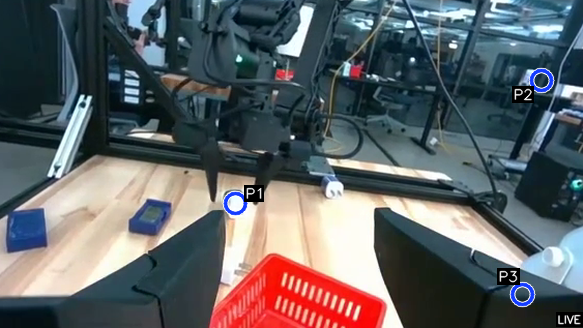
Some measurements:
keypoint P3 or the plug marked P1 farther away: plug marked P1
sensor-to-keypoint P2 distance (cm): 394
